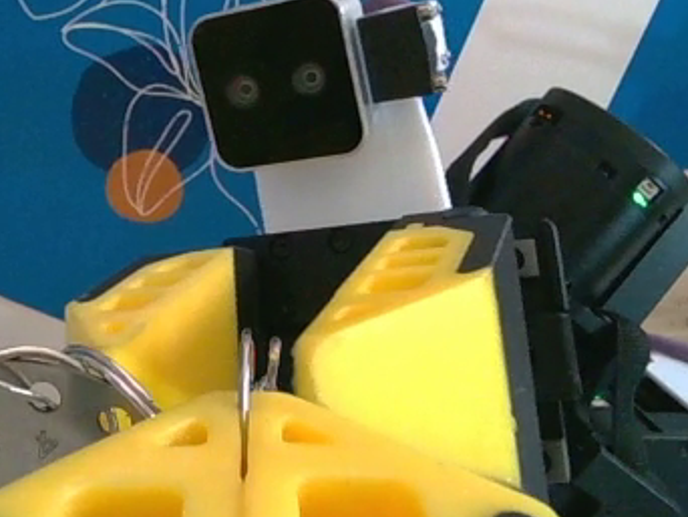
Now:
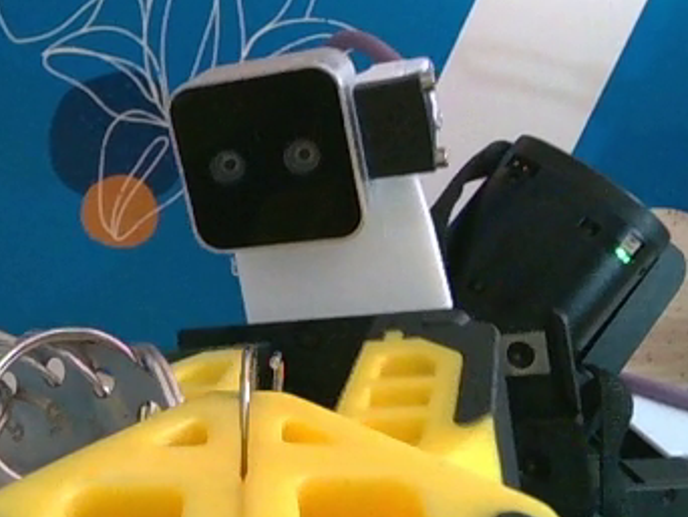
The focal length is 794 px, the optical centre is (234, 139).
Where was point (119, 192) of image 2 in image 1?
[143, 167]
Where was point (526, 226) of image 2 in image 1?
moved
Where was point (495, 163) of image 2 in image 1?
[521, 118]
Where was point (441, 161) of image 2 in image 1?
moved
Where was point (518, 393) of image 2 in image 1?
moved
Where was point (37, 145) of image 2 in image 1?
[59, 122]
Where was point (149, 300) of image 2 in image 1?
hidden
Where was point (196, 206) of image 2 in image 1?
moved
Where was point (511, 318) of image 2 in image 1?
moved
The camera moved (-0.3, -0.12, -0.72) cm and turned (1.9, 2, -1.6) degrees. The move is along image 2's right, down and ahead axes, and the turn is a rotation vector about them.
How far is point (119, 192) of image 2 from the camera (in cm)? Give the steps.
In image 1: (143, 167)
Lens distortion: small
Corrected for the turn = (143, 167) rotated by (-1.9, -2, 1.6) degrees = (113, 191)
Shift in x = 113 - 119 = -6 px, too small to triangulate
Depth by eye ≈ 63.5 cm
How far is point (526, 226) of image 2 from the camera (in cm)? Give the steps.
In image 1: it moved, so can't triangulate
Depth by eye ≈ 24.1 cm
